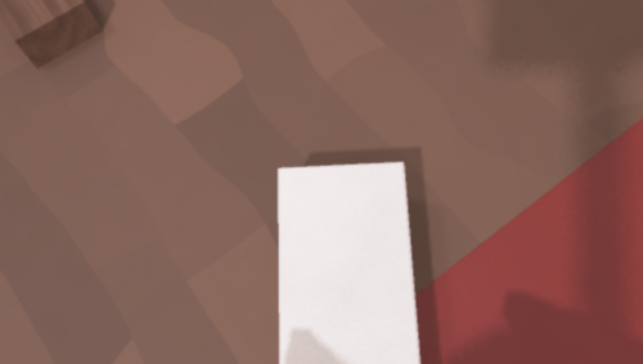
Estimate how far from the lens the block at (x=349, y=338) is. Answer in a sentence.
Seen from the camera, the block at (x=349, y=338) lies at a depth of 19.2 centimetres.
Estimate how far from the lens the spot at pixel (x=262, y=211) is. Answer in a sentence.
Seen from the camera, the spot at pixel (x=262, y=211) lies at a depth of 24.0 centimetres.
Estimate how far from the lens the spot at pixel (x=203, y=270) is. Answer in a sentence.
Seen from the camera, the spot at pixel (x=203, y=270) lies at a depth of 23.3 centimetres.
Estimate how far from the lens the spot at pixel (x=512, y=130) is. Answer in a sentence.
Seen from the camera, the spot at pixel (x=512, y=130) lies at a depth of 24.6 centimetres.
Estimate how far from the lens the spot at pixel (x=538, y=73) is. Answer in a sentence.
Seen from the camera, the spot at pixel (x=538, y=73) lies at a depth of 25.5 centimetres.
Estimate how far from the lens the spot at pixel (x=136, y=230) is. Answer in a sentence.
Seen from the camera, the spot at pixel (x=136, y=230) lies at a depth of 24.0 centimetres.
